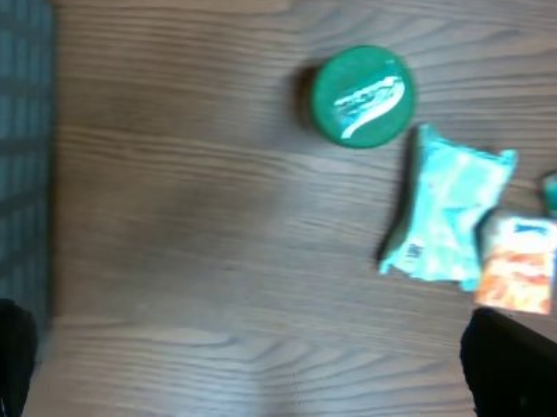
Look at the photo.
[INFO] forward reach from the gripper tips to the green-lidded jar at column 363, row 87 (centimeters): 20.4
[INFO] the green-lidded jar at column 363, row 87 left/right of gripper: right
